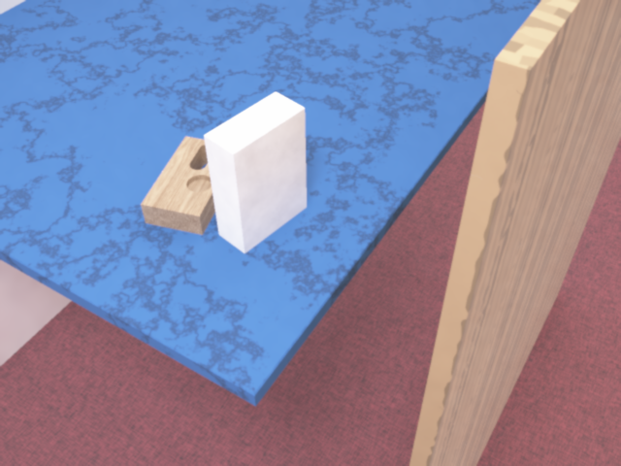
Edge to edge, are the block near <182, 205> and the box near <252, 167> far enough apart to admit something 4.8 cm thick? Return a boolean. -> false
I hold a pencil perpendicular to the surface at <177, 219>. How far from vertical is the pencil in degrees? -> 90
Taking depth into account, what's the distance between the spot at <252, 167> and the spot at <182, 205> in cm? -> 16.4
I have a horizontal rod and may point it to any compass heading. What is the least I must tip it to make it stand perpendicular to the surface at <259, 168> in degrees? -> 0
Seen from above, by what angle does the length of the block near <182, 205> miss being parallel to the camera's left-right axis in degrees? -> 74
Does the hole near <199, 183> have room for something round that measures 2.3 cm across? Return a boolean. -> true
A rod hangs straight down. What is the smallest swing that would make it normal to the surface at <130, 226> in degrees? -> 0
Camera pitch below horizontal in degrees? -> 46
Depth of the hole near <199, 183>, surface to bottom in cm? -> 1.0
